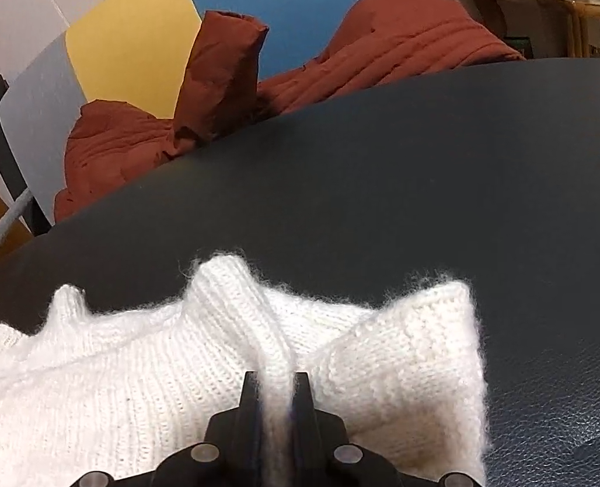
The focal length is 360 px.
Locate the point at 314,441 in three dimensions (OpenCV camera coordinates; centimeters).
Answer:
(0.4, 4.8, 7.9)

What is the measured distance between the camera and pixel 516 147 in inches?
7.90

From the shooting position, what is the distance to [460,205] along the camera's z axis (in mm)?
180

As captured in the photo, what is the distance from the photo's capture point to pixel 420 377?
93 millimetres

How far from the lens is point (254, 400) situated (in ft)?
0.32

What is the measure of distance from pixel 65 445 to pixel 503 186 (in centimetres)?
26.0

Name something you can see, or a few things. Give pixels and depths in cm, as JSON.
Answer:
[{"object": "black bench", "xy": [540, 229], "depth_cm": 14.9}, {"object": "rust-red jacket", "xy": [394, 45], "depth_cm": 39.0}]

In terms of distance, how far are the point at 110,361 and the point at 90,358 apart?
0.077ft

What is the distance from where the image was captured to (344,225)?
19.6 cm

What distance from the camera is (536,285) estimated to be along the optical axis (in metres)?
0.13

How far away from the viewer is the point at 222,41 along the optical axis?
31.6cm

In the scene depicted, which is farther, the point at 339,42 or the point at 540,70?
the point at 339,42

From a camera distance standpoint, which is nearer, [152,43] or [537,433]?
[537,433]

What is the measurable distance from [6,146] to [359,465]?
1.39 metres

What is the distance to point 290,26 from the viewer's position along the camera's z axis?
72.6 cm

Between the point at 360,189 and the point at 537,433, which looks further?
the point at 360,189

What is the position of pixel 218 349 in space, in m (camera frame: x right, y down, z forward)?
(-0.030, 0.039, 0.127)

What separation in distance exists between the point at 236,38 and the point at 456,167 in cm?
24.9
